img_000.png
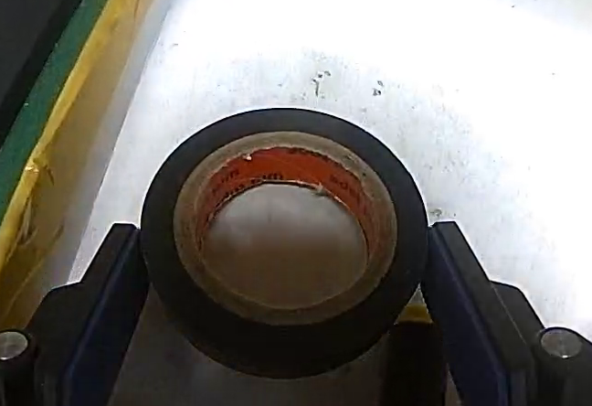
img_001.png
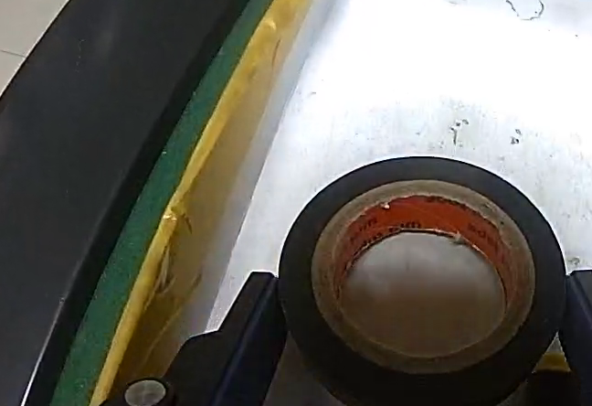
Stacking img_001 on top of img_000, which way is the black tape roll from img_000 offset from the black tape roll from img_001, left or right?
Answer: Left.
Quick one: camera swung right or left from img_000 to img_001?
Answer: Left.
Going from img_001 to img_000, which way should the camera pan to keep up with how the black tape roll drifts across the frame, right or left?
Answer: Left.
